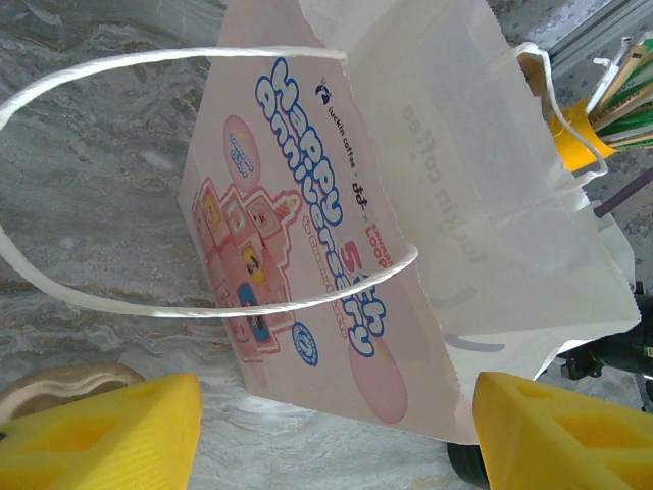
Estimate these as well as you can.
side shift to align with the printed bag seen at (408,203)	right 5 cm
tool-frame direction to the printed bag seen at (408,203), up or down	down
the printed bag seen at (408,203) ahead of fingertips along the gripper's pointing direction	19 cm
